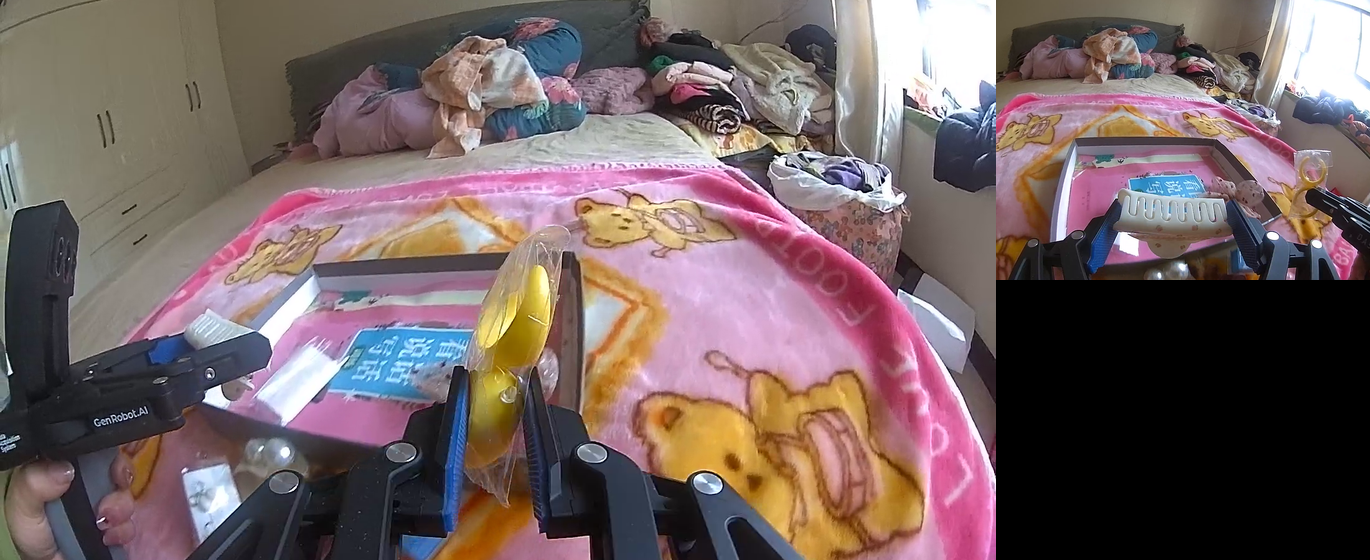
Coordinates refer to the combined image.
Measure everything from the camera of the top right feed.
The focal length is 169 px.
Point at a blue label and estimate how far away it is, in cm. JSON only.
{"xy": [1166, 184], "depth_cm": 27.1}
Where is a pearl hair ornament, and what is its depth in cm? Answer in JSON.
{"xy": [1169, 279], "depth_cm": 12.9}
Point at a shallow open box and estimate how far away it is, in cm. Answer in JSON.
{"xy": [1065, 177], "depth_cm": 20.3}
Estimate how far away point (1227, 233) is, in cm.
9.9
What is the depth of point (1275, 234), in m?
0.07
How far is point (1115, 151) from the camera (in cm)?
30.9
